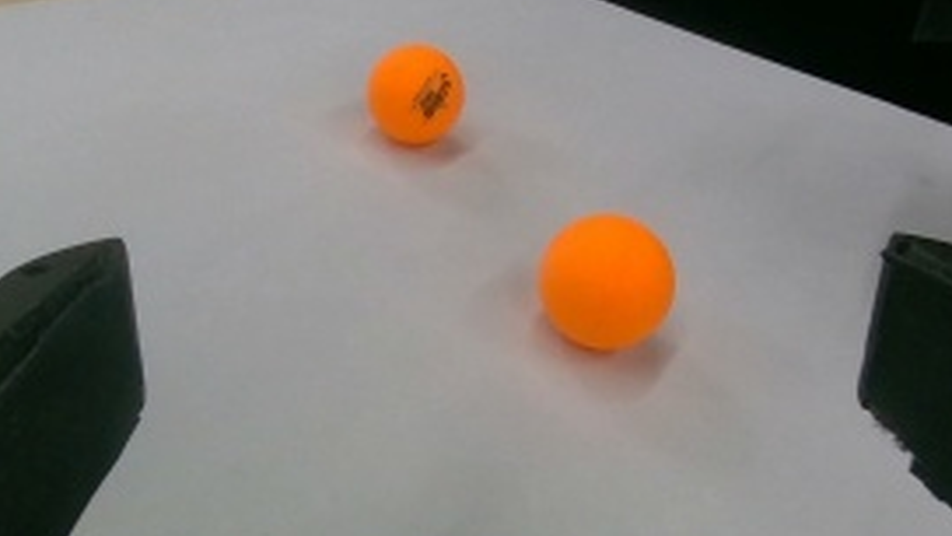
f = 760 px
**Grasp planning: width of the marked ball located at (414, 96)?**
1.5 in

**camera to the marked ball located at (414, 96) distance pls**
11.7 in

